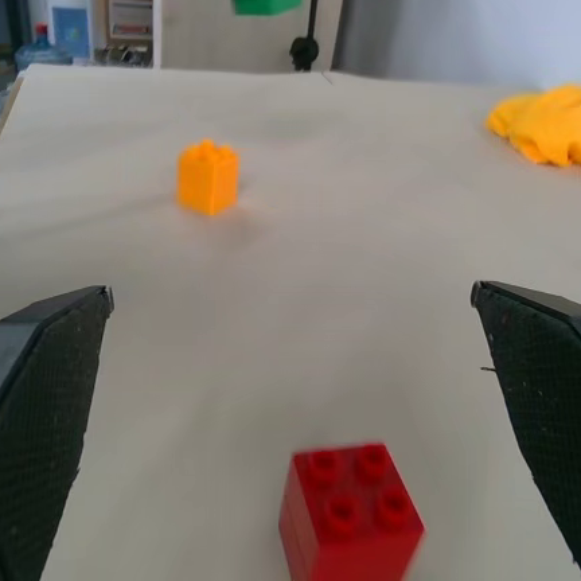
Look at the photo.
> If someone said the orange-yellow cube at x=207, y=176 is farther from the camera than the red block at x=351, y=526, would they be right or wrong?
[1] right
[2] wrong
1
> To crop the orange-yellow cube at x=207, y=176 out of the photo while keeping the red block at x=351, y=526, which edge should you trim from: top or bottom?
[1] bottom
[2] top
2
> Seen from the camera, is the motion right or left when the hand shifts sideways from where the red block at x=351, y=526 is to where the orange-yellow cube at x=207, y=176 is?
[1] right
[2] left
2
